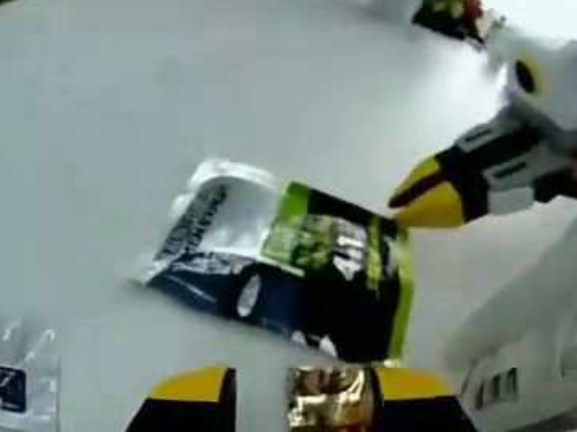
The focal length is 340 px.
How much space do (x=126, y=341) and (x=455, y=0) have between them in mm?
1021

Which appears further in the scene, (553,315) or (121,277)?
(121,277)

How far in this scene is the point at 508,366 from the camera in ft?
0.364

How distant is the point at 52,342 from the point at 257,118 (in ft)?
0.781

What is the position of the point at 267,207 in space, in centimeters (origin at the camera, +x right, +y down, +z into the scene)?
(-1.4, -0.5, 22.5)

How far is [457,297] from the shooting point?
0.213m

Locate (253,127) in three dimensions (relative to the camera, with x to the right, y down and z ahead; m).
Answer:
(-0.030, -0.075, 0.282)

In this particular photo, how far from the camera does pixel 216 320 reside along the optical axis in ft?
0.545

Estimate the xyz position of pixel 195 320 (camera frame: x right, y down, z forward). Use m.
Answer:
(-0.047, 0.053, 0.163)

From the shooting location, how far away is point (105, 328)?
14.6cm

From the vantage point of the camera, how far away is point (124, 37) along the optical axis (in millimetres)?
364

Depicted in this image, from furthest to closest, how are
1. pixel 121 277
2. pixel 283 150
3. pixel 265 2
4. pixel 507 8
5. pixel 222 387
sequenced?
pixel 507 8
pixel 265 2
pixel 283 150
pixel 121 277
pixel 222 387

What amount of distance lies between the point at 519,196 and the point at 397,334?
0.385ft

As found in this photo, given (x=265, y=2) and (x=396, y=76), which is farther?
(x=265, y=2)

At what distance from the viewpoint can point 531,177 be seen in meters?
0.175

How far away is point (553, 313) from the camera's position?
0.101m

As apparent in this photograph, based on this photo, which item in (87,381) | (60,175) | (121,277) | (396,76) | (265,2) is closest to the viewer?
(87,381)

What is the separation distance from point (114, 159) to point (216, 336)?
0.485ft

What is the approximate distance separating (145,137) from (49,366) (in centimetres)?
18.1

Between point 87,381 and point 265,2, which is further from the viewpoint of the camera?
point 265,2

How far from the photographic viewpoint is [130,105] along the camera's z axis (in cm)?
26.8

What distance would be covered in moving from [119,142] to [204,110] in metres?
0.083

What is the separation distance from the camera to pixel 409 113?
15.03 inches
